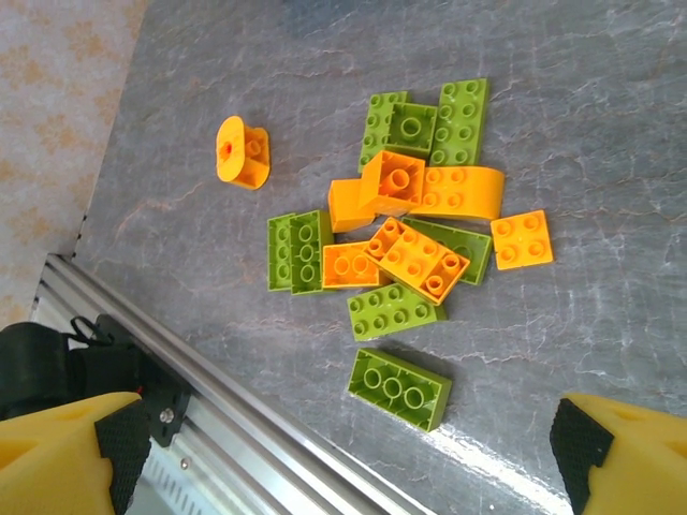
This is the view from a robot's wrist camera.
<question>After mirroring the image top-to-bottom, which would appear higher, the orange brick located at column 521, row 235 or the green brick located at column 406, row 391?</question>
<answer>the green brick</answer>
<question>For an observer opposite the camera and looking at it, does the green brick located at column 406, row 391 appear to the left of the orange brick located at column 521, row 235?</question>
<answer>no</answer>
<question>If sunlight bounced off a mirror at the orange brick located at column 521, row 235 and landed on the green brick located at column 406, row 391, which way in the frame would the reflected light travel, right or left?</question>
<answer>left</answer>
